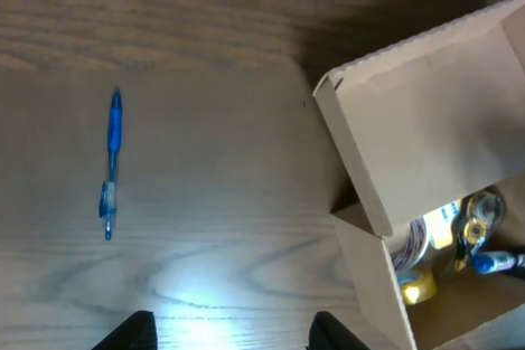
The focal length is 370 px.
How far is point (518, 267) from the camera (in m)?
0.313
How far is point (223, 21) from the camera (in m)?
0.349
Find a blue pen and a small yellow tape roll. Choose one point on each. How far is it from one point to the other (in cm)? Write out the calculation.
Blue pen: pixel (106, 207), depth: about 35.7 cm
Small yellow tape roll: pixel (418, 284), depth: about 38.7 cm
Difference across the image: about 33.3 cm
Depth difference = 38.7 - 35.7 = 3.0 cm
Straight-line distance = sqrt(difference across the image^2 + depth difference^2) = sqrt(33.3^2 + 3.0^2) = 33.4 cm
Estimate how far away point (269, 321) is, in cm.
41.7
